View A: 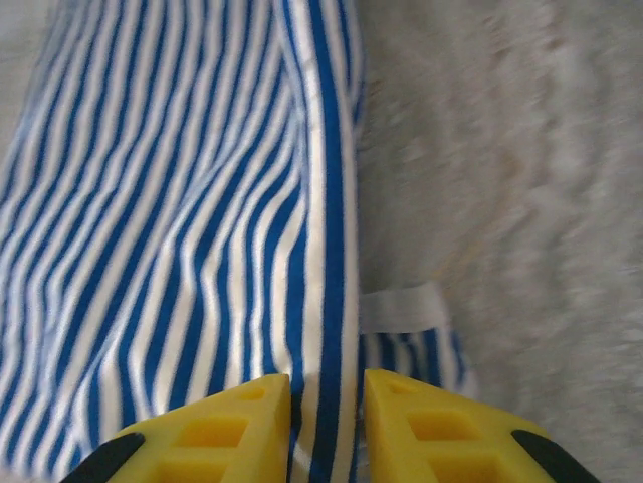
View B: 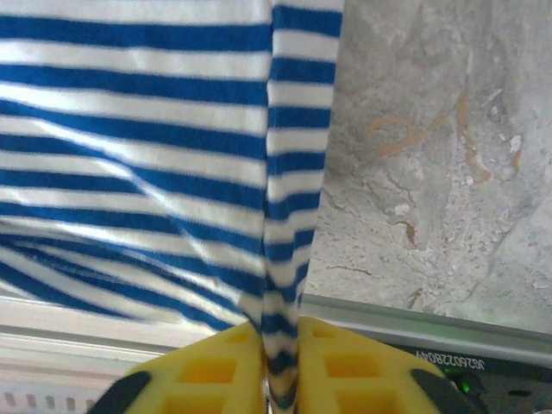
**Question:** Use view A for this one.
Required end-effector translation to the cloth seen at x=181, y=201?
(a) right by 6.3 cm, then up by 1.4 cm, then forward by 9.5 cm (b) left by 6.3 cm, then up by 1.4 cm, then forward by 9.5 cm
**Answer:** (b) left by 6.3 cm, then up by 1.4 cm, then forward by 9.5 cm

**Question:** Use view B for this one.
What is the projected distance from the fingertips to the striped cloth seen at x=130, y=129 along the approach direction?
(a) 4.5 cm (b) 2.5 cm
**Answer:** (b) 2.5 cm

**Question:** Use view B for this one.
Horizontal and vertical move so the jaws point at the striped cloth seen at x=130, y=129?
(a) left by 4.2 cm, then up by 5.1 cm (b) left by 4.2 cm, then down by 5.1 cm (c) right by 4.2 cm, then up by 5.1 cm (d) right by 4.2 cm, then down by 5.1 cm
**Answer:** (a) left by 4.2 cm, then up by 5.1 cm

